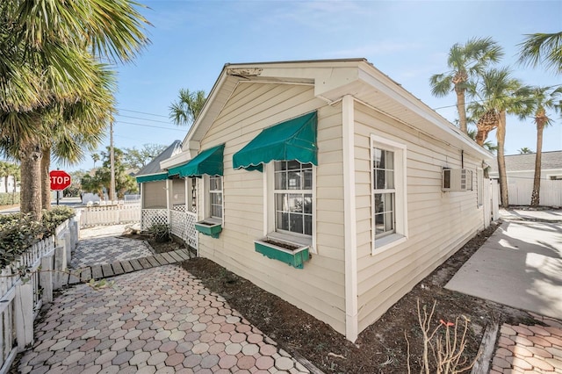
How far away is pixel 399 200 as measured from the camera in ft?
13.2

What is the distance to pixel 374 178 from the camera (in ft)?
12.0

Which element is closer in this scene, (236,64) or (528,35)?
(236,64)

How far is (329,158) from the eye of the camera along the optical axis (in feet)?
10.1

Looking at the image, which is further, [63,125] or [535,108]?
[535,108]

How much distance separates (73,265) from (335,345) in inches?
288

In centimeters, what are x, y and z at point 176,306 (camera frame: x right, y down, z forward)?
(-182, 208, 384)

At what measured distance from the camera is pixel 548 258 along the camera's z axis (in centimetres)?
571

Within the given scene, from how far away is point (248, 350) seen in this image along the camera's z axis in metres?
2.77

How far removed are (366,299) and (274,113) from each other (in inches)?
131

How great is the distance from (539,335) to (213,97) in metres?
6.82

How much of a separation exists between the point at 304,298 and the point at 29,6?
5035 millimetres

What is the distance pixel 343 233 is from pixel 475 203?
857 cm

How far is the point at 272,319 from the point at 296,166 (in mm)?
2452

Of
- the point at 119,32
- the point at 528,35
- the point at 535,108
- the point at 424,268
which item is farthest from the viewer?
the point at 535,108

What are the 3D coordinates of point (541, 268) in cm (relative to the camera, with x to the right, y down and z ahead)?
(600, 187, 511)

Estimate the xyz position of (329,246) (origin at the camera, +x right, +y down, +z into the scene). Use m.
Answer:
(0.68, 0.82, 3.07)

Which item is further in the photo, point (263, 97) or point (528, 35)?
point (528, 35)

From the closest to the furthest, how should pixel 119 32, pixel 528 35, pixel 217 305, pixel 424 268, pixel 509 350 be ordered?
pixel 509 350 < pixel 119 32 < pixel 217 305 < pixel 424 268 < pixel 528 35

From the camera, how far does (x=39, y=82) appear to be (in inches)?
152

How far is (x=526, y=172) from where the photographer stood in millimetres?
19562

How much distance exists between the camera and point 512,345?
2.75 m

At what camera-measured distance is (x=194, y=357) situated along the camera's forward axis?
267 cm
